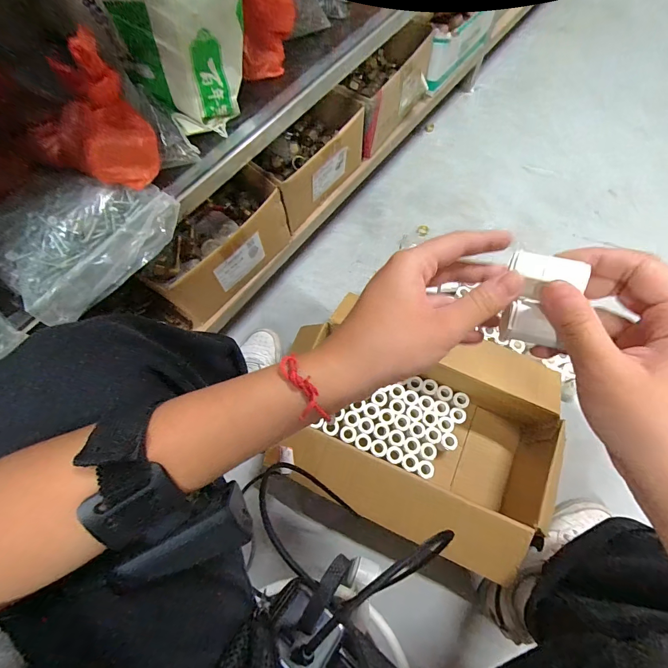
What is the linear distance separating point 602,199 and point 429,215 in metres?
0.38

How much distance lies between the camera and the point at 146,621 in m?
0.22

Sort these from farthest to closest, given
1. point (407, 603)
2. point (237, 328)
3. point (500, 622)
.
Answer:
point (237, 328) → point (407, 603) → point (500, 622)

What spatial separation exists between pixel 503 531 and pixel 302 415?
0.46m

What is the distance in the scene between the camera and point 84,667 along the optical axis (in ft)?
0.65

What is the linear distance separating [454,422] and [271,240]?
0.43 metres

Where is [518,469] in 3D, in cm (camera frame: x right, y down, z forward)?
(30.7, 22.5, 58.2)

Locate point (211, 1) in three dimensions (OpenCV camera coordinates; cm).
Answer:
(-11.6, -31.4, 33.0)

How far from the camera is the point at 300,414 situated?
160mm

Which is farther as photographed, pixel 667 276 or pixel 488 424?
pixel 488 424

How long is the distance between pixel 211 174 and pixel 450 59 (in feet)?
1.95

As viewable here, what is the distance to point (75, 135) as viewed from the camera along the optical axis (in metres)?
0.31

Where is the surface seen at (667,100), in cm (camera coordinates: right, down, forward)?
(85.8, -59.9, 89.8)

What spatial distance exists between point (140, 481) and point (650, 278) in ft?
0.82

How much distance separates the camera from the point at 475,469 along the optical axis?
585 mm

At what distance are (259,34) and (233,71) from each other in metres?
0.08

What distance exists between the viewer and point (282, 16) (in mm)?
419

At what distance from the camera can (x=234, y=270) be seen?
53.6cm

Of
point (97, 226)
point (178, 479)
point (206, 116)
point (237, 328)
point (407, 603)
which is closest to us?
point (178, 479)

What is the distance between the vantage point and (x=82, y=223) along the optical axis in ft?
1.05

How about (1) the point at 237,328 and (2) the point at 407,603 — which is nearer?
(2) the point at 407,603

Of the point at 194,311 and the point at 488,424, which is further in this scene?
the point at 488,424

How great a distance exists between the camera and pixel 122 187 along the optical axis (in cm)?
34.4
